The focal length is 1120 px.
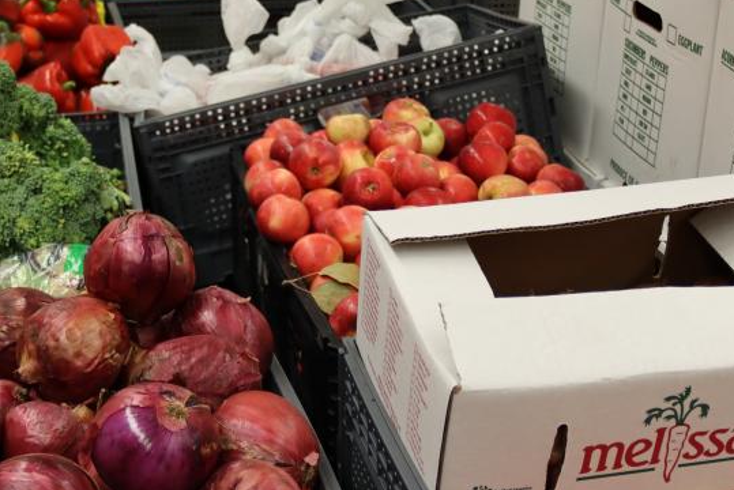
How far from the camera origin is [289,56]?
7.65ft

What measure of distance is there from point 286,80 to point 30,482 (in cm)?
136

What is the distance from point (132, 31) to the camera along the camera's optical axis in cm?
253

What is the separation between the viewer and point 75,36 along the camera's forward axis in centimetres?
260

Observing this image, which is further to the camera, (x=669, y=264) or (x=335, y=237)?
(x=335, y=237)

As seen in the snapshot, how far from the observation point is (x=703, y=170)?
160 cm

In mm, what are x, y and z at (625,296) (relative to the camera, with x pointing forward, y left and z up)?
(1075, -240, -46)

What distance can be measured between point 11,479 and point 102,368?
0.26 metres

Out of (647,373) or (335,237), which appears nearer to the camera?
(647,373)

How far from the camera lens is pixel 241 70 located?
2336 millimetres

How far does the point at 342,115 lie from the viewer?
77.2 inches

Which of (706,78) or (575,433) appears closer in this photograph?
(575,433)

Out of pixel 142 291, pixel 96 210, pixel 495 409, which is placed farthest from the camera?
pixel 96 210

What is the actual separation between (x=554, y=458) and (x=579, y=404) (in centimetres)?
7

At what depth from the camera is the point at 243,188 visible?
1.87m

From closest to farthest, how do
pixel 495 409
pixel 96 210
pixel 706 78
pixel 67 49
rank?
pixel 495 409, pixel 706 78, pixel 96 210, pixel 67 49

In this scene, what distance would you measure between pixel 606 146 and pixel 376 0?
0.78m

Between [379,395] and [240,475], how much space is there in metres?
0.18

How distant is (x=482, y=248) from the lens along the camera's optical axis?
4.23 feet

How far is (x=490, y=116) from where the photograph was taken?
77.6 inches

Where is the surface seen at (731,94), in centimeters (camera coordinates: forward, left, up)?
(150, -48, 20)

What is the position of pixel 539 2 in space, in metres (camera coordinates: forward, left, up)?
(2.14, -0.33, 0.46)

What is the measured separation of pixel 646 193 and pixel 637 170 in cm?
58
